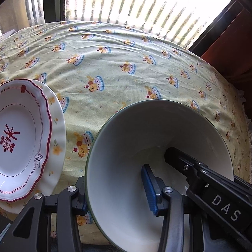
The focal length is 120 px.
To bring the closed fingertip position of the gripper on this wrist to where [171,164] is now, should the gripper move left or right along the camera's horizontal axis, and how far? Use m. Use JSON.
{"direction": "right", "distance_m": 0.055}

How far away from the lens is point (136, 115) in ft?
0.343

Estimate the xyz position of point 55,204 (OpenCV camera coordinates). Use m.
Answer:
(-0.047, 0.052, 0.056)

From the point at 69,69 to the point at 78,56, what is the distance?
42mm

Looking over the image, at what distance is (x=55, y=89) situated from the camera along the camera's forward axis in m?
0.182

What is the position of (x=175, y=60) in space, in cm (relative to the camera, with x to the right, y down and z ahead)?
(15.6, -20.7, 31.3)

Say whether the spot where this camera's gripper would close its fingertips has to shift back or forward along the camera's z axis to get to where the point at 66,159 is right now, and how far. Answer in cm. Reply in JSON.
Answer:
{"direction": "forward", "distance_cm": 3.0}

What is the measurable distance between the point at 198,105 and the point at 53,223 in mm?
400

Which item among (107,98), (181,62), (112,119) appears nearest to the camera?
(112,119)

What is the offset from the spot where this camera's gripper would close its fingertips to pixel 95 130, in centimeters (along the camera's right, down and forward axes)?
(-4.0, -3.9, 5.2)

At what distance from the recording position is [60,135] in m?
0.125

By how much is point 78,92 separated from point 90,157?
159mm

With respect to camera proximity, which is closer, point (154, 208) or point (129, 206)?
point (154, 208)

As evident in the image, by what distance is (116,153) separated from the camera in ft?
0.328

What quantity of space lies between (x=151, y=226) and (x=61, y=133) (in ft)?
0.471

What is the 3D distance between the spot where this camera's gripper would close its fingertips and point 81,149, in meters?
0.074

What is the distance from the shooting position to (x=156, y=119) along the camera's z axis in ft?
0.377

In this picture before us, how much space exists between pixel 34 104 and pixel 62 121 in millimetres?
49

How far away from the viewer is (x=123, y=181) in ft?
0.336

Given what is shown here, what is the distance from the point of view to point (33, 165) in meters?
0.104

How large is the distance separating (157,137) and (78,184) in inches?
3.57

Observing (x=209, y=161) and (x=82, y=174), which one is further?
(x=82, y=174)

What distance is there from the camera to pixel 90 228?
130 millimetres

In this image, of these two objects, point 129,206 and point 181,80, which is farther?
point 181,80

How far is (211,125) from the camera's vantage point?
0.320 feet

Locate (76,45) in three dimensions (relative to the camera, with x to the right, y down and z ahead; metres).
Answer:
(-0.120, -0.206, 0.232)

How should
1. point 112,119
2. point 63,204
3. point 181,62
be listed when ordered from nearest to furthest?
1. point 63,204
2. point 112,119
3. point 181,62
